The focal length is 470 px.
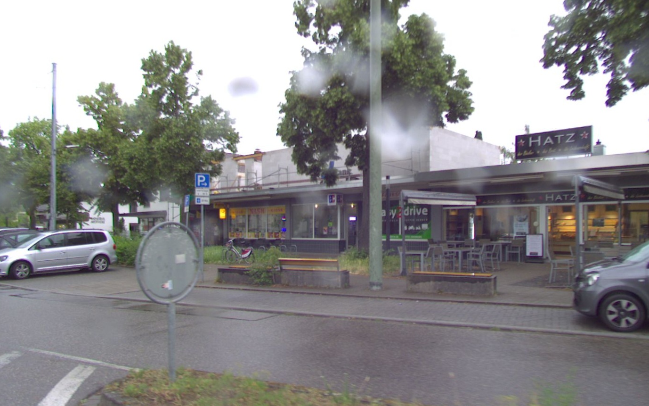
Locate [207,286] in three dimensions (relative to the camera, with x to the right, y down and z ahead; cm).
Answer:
(-333, 231, 1333)

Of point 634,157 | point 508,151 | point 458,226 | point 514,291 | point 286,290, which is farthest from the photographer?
point 508,151

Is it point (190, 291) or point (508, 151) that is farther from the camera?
point (508, 151)

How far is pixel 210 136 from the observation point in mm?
24921

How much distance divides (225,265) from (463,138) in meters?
13.9

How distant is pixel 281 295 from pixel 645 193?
14130mm

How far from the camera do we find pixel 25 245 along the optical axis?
16329 mm

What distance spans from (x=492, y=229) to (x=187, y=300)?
1856cm

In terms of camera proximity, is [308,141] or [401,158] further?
[401,158]

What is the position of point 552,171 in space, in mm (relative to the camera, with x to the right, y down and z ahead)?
(8703, -1145, 17911)

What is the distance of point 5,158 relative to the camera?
3881 centimetres

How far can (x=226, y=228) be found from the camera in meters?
33.5

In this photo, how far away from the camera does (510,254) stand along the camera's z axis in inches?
784

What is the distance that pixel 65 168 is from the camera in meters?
28.9

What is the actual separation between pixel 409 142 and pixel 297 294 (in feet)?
45.1

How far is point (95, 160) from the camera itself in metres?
33.2

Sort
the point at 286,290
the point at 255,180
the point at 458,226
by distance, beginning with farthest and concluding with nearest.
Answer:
the point at 255,180
the point at 458,226
the point at 286,290

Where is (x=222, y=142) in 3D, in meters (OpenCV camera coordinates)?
(-5.46, -3.15, 25.48)

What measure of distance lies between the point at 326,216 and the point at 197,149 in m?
10.6

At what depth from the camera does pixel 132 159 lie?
24.6 metres

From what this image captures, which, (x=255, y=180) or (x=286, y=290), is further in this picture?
(x=255, y=180)

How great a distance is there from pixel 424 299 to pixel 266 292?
407cm

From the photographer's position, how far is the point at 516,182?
19788 millimetres
